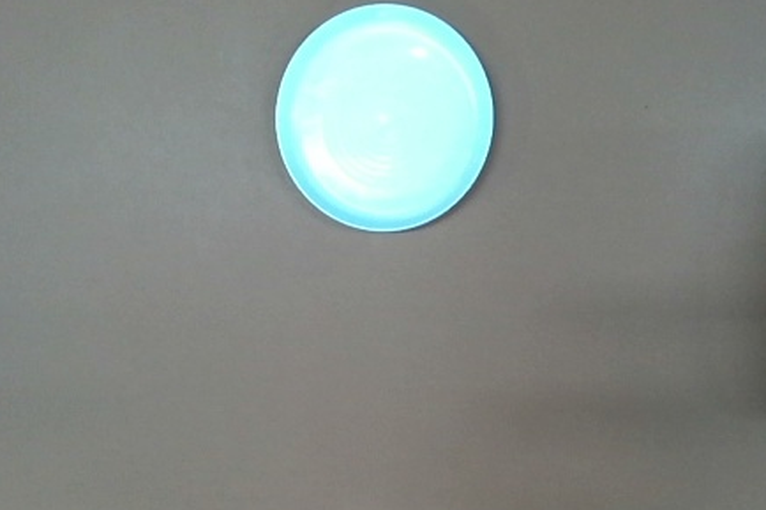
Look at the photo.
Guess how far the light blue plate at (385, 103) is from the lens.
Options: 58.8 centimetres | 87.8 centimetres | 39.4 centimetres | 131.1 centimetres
58.8 centimetres
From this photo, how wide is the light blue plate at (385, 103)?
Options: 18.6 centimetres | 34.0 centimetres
18.6 centimetres
